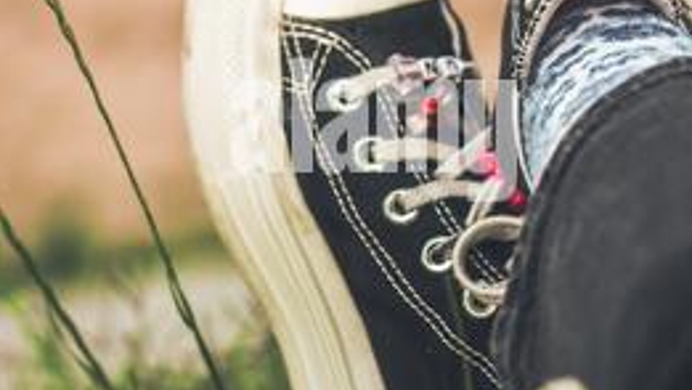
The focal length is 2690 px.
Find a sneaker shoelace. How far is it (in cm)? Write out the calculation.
Location: (438, 171)
Edges: (385, 65), (499, 306)
Apparent span = √((499 − 385)² + (306 − 65)²) = 267 px
Actual span ≈ 9.2 cm
Distance = focal length × actual span ÷ apparent span = 2690 × 9.2 ÷ 267 = 92.7 cm
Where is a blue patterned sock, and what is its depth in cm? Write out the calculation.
Location: (595, 67)
Edges: (523, 126), (658, 14)
Apparent span = √((658 − 523)² + (126 − 14)²) = 175 px
Actual span ≈ 5.5 cm
Distance = focal length × actual span ÷ apparent span = 2690 × 5.5 ÷ 175 = 84.5 cm
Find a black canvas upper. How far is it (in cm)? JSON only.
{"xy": [388, 248], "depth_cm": 92.0}
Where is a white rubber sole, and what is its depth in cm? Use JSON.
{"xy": [274, 195], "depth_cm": 92.3}
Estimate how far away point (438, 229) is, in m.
0.921
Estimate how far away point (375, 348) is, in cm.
90.9
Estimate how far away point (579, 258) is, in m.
0.715
